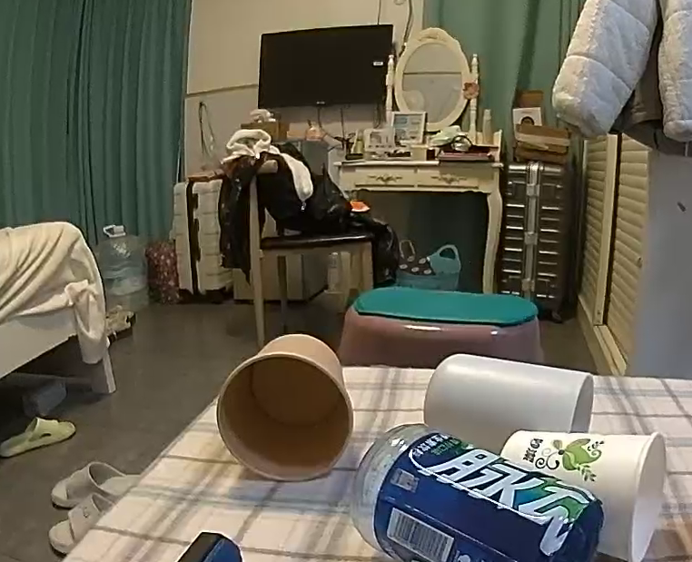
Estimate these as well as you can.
How much depth separates the surface at (677, 96) from the surface at (578, 300)?
by 1.522 m
Give the depth of the surface at (107, 516) relative to the camera.
0.314 m or so.
quick q: the surface at (316, 439) under 0.2 m from the cam?
no
What is the depth value of the surface at (64, 270)?
Its depth is about 1.586 m.
What's the camera's distance to the surface at (194, 261)?
I'd estimate 2.910 m.
Quick check: how far is the surface at (107, 516) from the surface at (677, 96)?
Roughly 1.093 m.
In three-dimensional space, how far apart are the surface at (316, 439) and the surface at (194, 261)?
It comes to 2.659 m.
How much distance separates the camera from the surface at (685, 184)?
The surface at (685, 184) sits about 1.099 m away.
